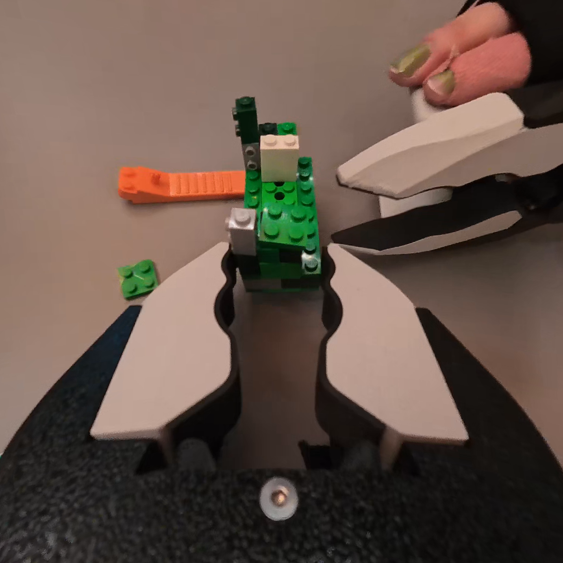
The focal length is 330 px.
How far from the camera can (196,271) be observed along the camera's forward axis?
0.107 m

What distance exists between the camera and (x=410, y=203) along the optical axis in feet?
0.547

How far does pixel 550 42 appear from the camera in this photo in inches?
4.14

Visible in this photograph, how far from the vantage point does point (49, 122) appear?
0.181 metres

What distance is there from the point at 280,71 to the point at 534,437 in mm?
242

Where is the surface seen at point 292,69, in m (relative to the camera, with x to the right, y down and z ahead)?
(0.007, -0.150, 0.225)

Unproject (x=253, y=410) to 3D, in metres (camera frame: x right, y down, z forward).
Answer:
(-0.013, 0.054, 0.142)

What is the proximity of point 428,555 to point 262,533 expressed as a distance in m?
0.022

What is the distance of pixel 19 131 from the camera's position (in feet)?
0.577

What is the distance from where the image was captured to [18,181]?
0.165 metres

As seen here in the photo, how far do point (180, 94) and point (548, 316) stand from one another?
0.250m

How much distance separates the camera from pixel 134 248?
6.35 inches

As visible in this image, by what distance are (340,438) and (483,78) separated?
120 millimetres

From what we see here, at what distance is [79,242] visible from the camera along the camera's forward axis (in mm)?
158

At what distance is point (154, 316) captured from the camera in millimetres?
89

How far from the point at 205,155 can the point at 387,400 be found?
0.168 m

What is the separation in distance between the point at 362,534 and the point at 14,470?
5.8cm

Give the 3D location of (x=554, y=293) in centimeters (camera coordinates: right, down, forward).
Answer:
(15.0, 0.5, 18.5)
